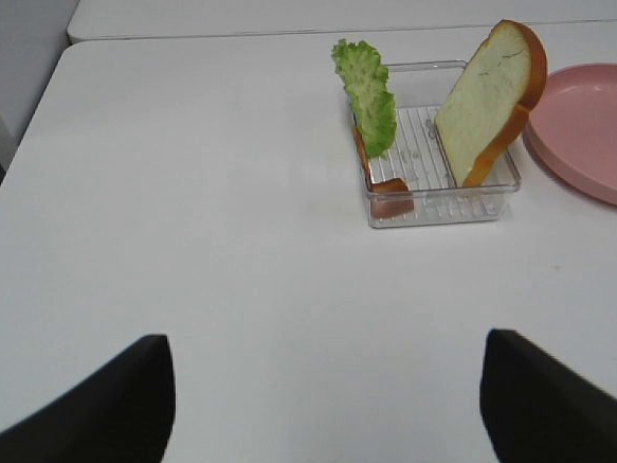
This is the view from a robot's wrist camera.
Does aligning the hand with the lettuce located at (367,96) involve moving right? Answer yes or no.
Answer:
Yes.
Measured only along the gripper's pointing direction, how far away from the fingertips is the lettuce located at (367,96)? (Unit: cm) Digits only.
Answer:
41.8
